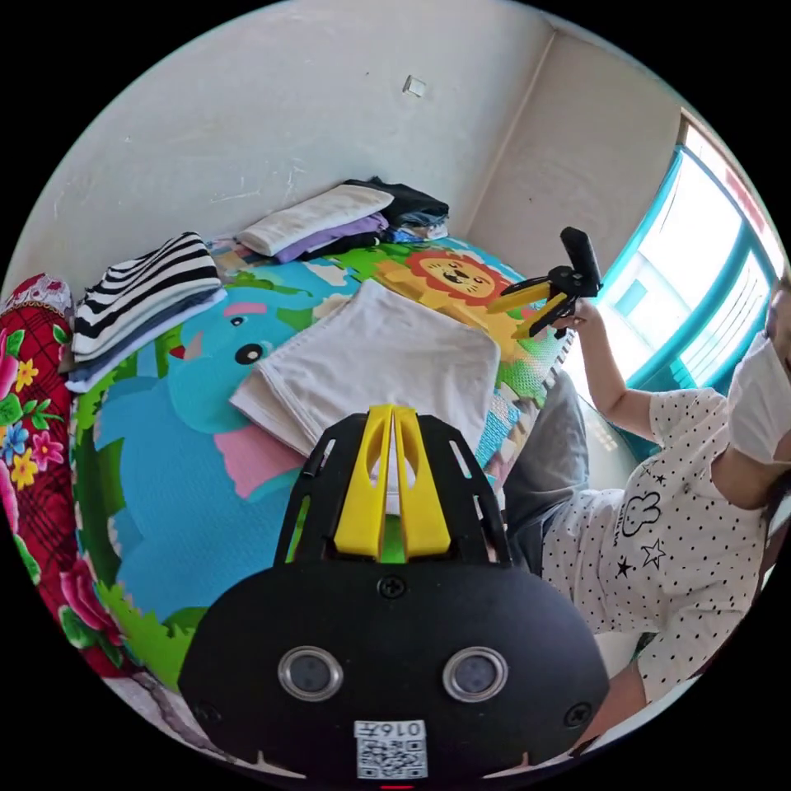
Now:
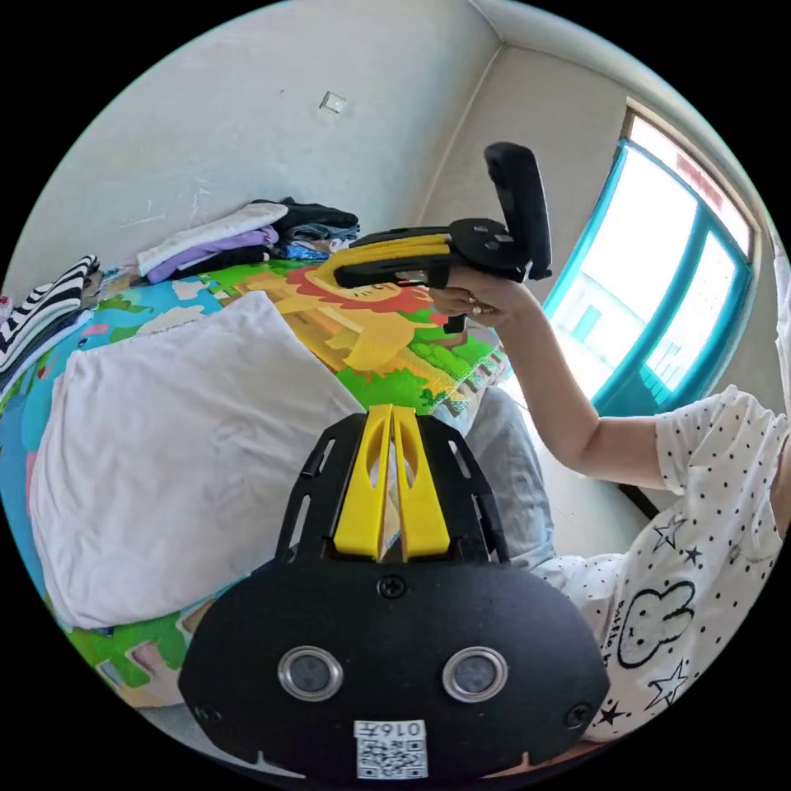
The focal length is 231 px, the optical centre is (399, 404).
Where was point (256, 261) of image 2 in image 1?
[370, 246]
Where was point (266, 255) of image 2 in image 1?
[377, 239]
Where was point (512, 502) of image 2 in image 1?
[565, 450]
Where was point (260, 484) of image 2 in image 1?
[482, 424]
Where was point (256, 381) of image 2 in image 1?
[454, 365]
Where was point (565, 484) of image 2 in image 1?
[596, 454]
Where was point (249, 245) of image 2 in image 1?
[366, 232]
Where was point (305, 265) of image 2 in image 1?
[411, 251]
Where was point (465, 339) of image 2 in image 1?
[545, 334]
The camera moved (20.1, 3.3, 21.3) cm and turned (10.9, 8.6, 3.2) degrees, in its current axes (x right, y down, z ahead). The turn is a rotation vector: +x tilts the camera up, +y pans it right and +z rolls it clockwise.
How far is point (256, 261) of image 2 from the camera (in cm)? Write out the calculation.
Same point in image 1: (370, 246)
Lens distortion: too large to triangulate
Depth ~ 55.7 cm
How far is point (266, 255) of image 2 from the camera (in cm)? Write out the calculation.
Same point in image 1: (377, 239)
Lens distortion: too large to triangulate
Depth ~ 57.6 cm
